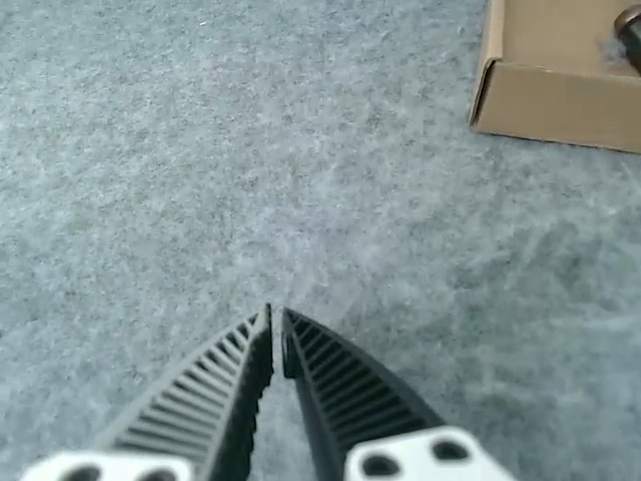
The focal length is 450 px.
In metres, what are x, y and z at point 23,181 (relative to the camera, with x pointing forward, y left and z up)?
(0.230, 0.151, 0.032)

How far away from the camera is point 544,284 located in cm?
18.0

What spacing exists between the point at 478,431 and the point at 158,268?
14.4 centimetres

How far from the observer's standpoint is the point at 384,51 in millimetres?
247

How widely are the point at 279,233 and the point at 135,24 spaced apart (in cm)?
16.7

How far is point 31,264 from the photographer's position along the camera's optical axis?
0.690 ft

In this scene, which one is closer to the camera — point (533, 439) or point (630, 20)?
point (533, 439)

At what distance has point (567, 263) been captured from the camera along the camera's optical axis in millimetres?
182

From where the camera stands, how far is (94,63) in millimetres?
254

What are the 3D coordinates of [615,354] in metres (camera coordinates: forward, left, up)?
(0.165, -0.108, -0.040)

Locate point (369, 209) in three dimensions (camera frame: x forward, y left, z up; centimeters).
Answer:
(20.0, -2.2, 1.5)

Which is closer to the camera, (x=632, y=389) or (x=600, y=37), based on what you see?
(x=632, y=389)

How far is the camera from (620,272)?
0.584 feet

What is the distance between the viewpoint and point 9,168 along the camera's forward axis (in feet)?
0.78

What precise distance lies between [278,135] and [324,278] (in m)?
0.08

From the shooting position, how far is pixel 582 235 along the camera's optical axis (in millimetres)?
187

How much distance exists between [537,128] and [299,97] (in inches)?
4.51

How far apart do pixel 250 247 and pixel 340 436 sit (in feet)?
0.41

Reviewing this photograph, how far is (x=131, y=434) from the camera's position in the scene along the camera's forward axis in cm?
8.2

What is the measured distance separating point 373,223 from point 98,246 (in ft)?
0.41
